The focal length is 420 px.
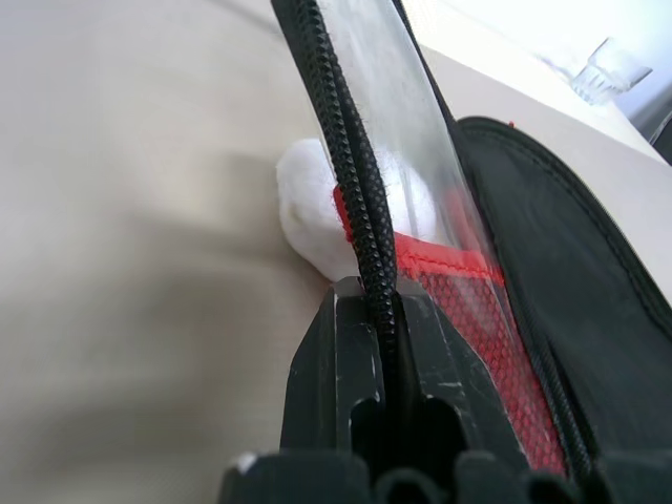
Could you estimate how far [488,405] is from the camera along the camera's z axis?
61 mm

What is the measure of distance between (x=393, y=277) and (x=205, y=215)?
89 mm

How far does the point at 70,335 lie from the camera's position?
10.7cm

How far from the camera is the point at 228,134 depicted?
6.76 inches

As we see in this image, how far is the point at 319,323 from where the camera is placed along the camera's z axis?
0.239 feet

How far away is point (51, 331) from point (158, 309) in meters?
0.03

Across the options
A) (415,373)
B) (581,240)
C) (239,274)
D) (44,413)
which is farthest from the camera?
(581,240)

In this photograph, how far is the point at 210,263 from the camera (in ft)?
0.44

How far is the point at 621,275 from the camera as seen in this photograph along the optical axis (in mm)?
265

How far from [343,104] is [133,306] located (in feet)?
0.28

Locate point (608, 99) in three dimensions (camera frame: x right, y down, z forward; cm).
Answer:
(45.5, -26.0, 68.3)

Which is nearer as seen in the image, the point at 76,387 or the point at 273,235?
the point at 76,387

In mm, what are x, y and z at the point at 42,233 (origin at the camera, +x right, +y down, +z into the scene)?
(-82, -6, 114)

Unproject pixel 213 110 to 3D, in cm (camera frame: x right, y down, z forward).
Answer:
(-5.2, -6.1, 17.6)

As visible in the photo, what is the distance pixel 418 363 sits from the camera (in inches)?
2.51

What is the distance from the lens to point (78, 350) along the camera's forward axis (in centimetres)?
10.6

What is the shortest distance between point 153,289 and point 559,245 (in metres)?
0.23

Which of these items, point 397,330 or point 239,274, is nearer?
point 397,330

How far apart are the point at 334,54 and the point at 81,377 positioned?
97 millimetres

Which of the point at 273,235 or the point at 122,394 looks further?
the point at 273,235

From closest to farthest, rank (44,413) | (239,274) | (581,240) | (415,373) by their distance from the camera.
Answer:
1. (415,373)
2. (44,413)
3. (239,274)
4. (581,240)

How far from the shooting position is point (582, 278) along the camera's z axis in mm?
237

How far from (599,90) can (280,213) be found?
729 mm
